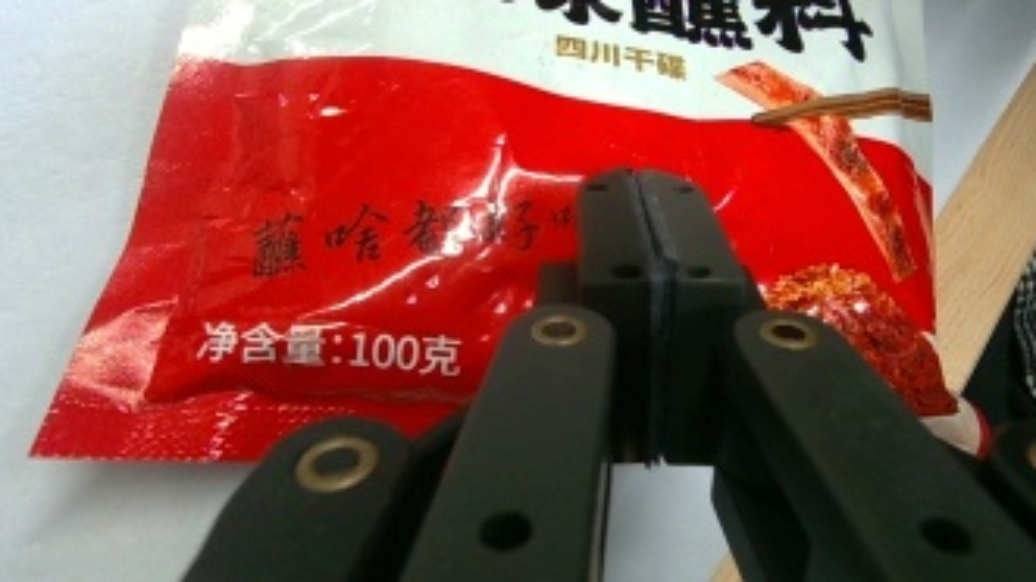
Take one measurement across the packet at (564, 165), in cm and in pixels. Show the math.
True size ≈ 13.2 cm
Opposite edges: (148, 165), (928, 165)
Size in the image = 928 − 148 = 780 px
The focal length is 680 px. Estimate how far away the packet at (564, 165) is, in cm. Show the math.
Distance = focal length × true size / size in the image = 680 × 13.2 / 780 = 11.5 cm
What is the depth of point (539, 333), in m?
0.076
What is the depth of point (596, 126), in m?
0.114
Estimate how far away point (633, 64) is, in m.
0.123
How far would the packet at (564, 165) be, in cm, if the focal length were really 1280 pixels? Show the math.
Distance = focal length × true size / size in the image = 1280 × 13.2 / 780 = 21.7 cm
